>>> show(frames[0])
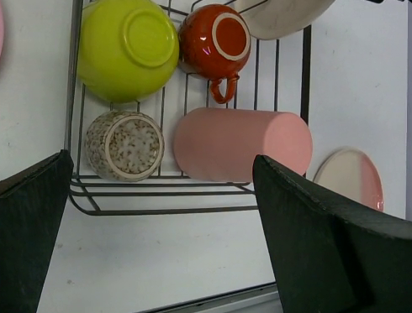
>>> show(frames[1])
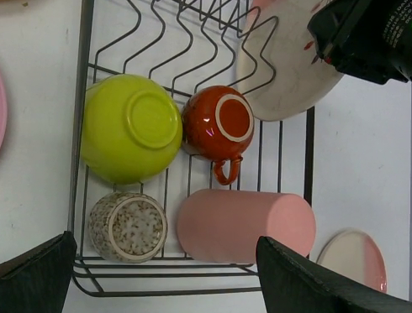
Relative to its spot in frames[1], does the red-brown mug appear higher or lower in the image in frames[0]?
Higher.
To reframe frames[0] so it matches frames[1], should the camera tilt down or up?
Up.
